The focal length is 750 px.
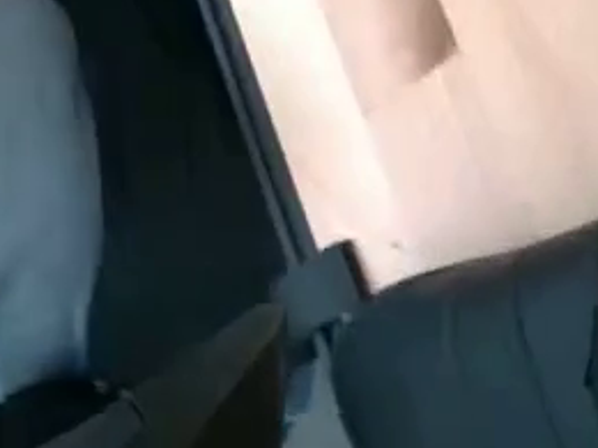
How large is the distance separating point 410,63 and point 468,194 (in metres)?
0.048

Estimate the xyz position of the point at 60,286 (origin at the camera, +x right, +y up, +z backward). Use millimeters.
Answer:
(-197, -52, -642)

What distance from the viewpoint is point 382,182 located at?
0.260m

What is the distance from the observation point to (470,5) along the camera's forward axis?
22.4 cm

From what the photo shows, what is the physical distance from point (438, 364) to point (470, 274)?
2.5cm

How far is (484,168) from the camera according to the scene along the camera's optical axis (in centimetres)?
22.7

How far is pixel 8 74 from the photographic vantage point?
61.2 cm

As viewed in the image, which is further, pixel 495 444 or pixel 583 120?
pixel 583 120

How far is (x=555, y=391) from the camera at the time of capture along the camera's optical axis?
0.154 metres

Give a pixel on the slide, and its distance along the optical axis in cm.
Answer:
(477, 410), 17.6 cm

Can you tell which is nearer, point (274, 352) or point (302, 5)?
point (274, 352)

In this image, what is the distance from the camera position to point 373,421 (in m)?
0.228

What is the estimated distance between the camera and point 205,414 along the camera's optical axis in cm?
7.1

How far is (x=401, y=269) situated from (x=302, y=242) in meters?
0.051

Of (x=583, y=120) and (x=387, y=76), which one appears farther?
(x=387, y=76)

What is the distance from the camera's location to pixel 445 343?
0.189m

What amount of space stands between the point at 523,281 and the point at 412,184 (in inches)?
3.42

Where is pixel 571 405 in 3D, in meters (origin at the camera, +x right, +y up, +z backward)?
(0.057, -0.038, -0.150)
